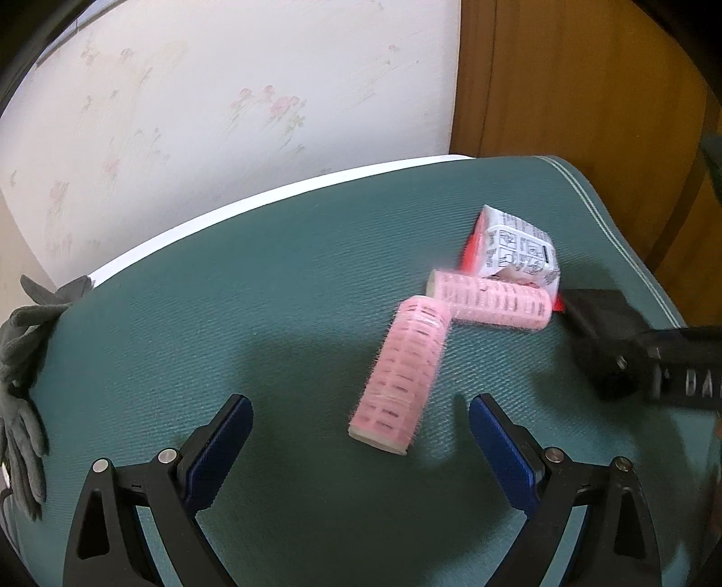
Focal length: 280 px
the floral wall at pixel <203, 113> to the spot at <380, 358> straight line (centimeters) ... 37
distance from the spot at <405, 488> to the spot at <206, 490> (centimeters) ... 8
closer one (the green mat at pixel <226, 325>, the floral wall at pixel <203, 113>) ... green mat
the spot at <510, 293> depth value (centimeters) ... 14
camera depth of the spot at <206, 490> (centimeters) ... 6
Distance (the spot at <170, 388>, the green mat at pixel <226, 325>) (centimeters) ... 5
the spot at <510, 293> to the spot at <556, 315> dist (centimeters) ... 5
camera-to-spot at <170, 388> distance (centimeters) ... 13
